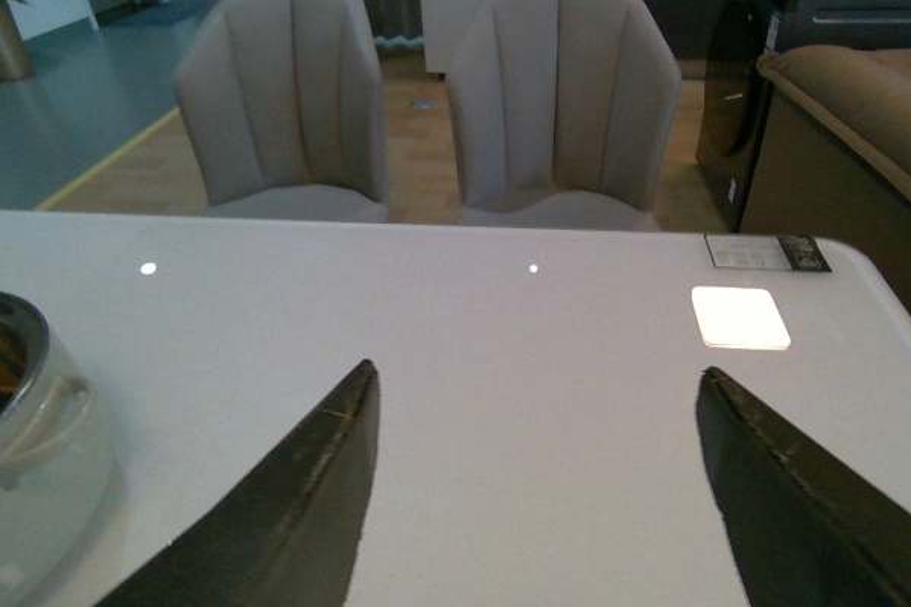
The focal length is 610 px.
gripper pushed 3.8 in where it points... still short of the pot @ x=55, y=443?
Yes.
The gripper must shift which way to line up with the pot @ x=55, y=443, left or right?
Left.
